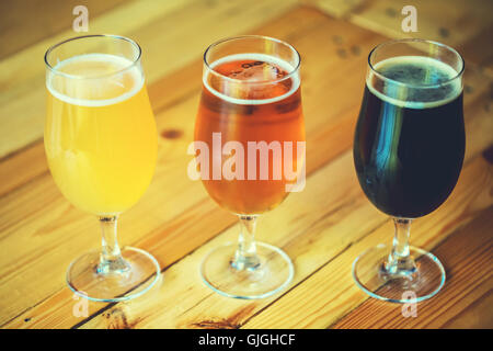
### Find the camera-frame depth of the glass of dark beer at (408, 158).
69.2 cm

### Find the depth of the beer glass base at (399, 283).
75.6 cm

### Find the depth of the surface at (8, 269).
75.6 cm

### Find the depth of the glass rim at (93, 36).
71.5 cm

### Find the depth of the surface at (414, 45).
71.8 cm

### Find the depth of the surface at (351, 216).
80.8 cm

